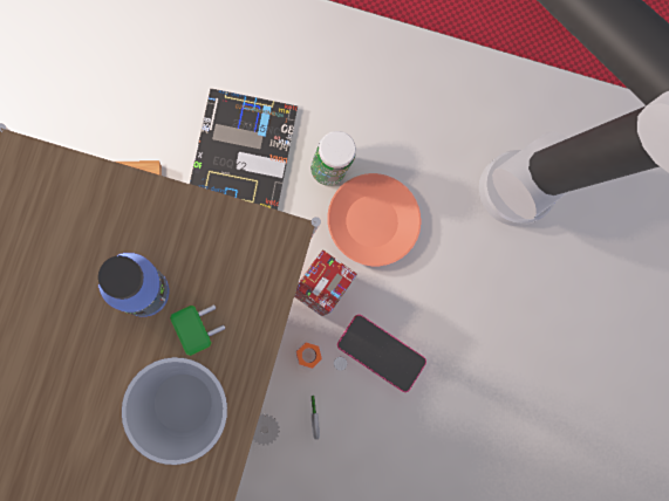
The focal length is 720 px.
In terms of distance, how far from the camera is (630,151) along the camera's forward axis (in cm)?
90.3

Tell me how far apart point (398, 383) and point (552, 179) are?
41.4 cm

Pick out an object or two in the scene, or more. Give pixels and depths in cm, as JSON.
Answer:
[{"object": "plate", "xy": [374, 219], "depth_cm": 126.8}, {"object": "box", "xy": [323, 283], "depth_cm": 111.9}, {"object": "bottle", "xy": [132, 285], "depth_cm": 49.3}, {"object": "jar", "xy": [333, 158], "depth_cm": 114.1}]

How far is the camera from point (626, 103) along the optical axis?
4.468 feet

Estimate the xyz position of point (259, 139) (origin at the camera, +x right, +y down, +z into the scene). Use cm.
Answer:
(-13.0, -19.2, 124.8)

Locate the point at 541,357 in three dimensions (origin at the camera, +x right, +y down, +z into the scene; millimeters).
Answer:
(355, 184, 1275)

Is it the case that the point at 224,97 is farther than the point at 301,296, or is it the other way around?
the point at 224,97

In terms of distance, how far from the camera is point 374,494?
120.7 cm

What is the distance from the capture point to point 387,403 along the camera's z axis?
1230 mm

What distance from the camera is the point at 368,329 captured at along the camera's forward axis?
1235 mm

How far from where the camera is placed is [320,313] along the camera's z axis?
3.945 feet

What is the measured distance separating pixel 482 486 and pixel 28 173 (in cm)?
92.4

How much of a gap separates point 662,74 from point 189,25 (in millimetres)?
802

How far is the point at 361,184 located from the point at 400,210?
0.267 feet

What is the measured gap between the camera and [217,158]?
1.23 meters

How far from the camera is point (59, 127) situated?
122.3 centimetres

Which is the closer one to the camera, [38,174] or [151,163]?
[38,174]
